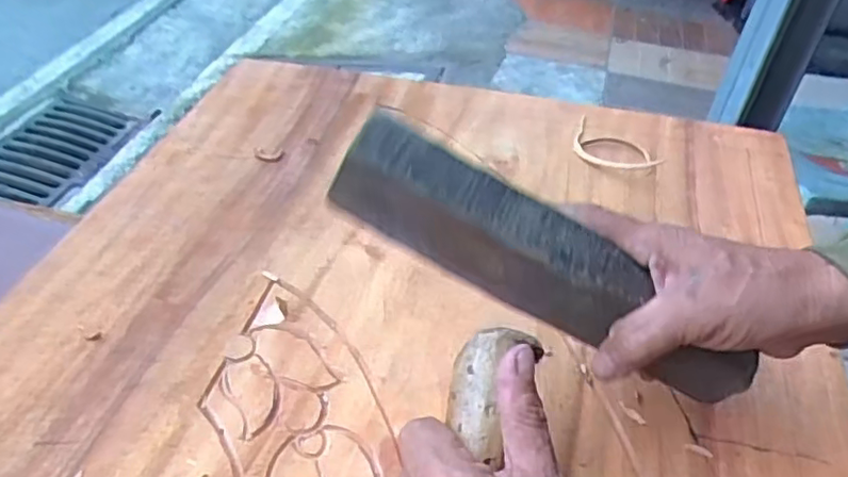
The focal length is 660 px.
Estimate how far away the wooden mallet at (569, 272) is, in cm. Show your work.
Opposite edges: (348, 148), (748, 385)
Actual size: about 26.7 cm
Apparent size = sqrt((748 - 348)^2 + (385 - 148)^2) = 465 px
Depth = focal length * actual size / apparent size = 660 * 26.7 / 465 = 37.9 cm
